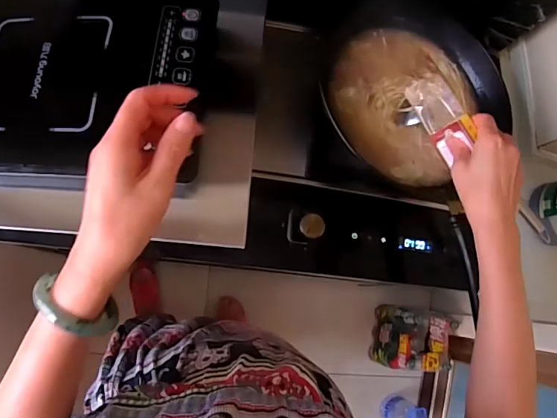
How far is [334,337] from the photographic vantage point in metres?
1.742

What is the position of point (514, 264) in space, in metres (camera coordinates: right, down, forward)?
(0.233, 0.046, 0.407)

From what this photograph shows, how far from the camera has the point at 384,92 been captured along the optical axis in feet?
2.240

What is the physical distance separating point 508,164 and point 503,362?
0.193 metres

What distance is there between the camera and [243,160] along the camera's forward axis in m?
0.618

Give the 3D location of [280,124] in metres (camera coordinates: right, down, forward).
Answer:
(0.004, -0.142, 0.759)

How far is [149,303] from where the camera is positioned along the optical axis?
1.379 metres

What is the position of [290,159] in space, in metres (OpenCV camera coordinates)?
(0.019, -0.081, 0.753)

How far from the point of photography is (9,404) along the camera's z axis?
0.281m

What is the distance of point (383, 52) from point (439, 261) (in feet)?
1.319

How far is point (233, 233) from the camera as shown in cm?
59.3

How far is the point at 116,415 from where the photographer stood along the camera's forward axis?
318 mm

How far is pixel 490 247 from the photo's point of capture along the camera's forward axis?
40.7 centimetres

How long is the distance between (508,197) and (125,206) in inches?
13.85

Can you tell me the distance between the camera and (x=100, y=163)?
29.1 cm
